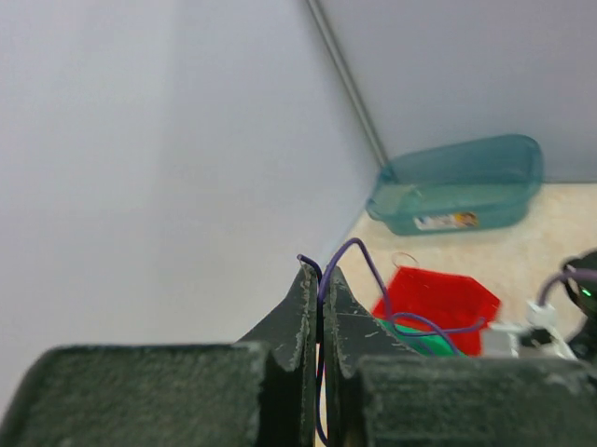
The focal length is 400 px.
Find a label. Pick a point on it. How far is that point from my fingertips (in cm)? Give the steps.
Where the fingertips would meet: at (321, 276), depth ≈ 14.9 cm
Label: at (453, 221), depth ≈ 83.1 cm
Ahead = object depth - fingertip depth = 83.1 - 14.9 = 68.2 cm
Right of the fingertips ≈ 27.2 cm
Down from the fingertips ≈ -2.4 cm
Total distance = √(ahead² + right² + down²) = √(68.2² + 27.2² + (-2.4)²) = 73.5 cm
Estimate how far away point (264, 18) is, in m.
0.847
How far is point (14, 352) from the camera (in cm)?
56.2
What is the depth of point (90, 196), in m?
0.624
